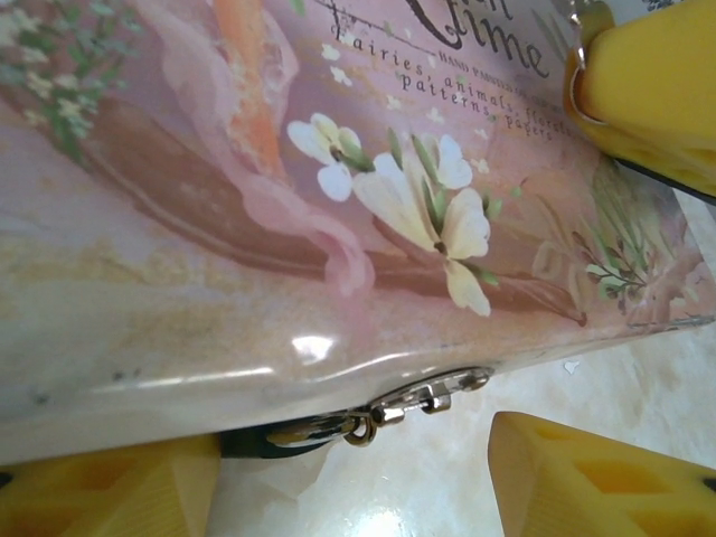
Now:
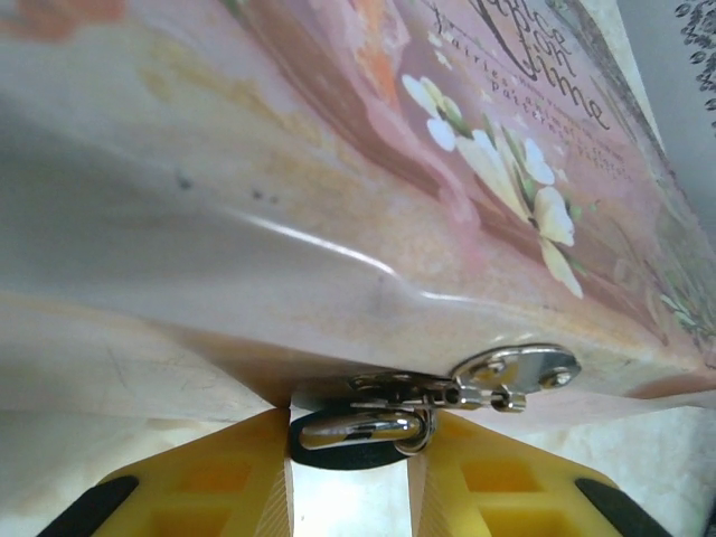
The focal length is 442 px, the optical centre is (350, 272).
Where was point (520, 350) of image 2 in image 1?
moved
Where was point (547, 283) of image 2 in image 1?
moved
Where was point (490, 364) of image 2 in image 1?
moved
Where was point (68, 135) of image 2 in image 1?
out of view
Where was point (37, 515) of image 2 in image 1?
out of view
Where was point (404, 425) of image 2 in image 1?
moved
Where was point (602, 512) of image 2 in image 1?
on the gripper
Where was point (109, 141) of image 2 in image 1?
out of view
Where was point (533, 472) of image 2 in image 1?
on the gripper
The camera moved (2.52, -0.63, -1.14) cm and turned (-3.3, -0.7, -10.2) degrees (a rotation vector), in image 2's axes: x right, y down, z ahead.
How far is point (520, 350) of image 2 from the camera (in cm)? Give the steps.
In image 1: it moved, so can't triangulate
Depth ≈ 6.5 cm
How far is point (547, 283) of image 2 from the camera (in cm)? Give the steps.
In image 1: it moved, so can't triangulate
Depth ≈ 6.7 cm
